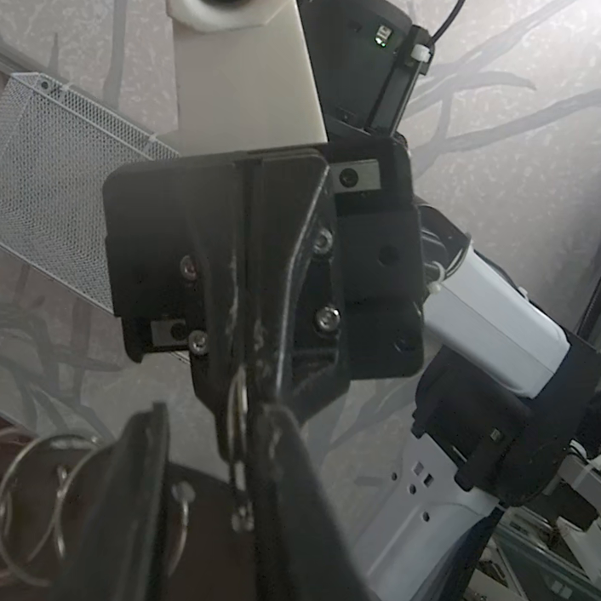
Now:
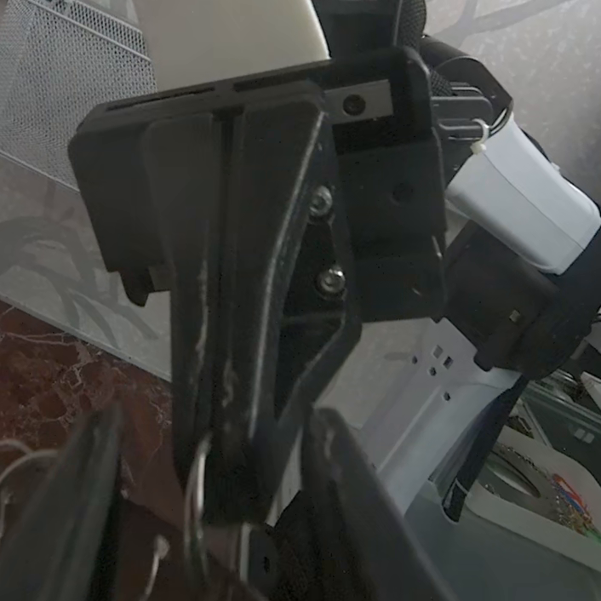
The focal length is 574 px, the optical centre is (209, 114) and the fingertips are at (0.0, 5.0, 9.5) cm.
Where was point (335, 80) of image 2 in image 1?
[334, 155]
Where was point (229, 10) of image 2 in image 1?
[252, 84]
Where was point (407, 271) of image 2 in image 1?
[390, 328]
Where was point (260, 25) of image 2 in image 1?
[274, 103]
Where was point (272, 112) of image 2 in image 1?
[287, 163]
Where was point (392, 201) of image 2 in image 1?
[378, 263]
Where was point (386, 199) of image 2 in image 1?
[373, 261]
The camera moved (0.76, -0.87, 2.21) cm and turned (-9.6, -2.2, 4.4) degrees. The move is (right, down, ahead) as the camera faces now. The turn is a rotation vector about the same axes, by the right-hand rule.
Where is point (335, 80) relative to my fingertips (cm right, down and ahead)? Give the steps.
Same point in image 1: (334, 155)
Lens distortion: small, but non-square pixels can throw off triangulation
Depth by eye ~ 15.8 cm
Right of the camera = (x - centre x) * depth / focal length = (335 - 209) * 15.8 / 574 = 3.5 cm
Down from the camera = (y - centre y) * depth / focal length = (80 - 114) * 15.8 / 574 = -0.9 cm
From the fingertips = (right, down, depth) - fingertips = (3.5, -0.9, 15.8) - (0.0, 5.0, 9.5) = (3.5, -5.9, 6.3) cm
Between the fingers? no
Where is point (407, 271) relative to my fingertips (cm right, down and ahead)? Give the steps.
Same point in image 1: (390, 328)
Lens distortion: small, but non-square pixels can throw off triangulation
Depth by eye ~ 16.1 cm
Right of the camera ~ 5.6 cm
Down from the camera ~ 4.1 cm
From the fingertips = (right, down, depth) - fingertips = (5.6, 4.1, 16.1) - (0.0, 5.0, 9.5) = (5.6, -0.9, 6.6) cm
Between the fingers? no
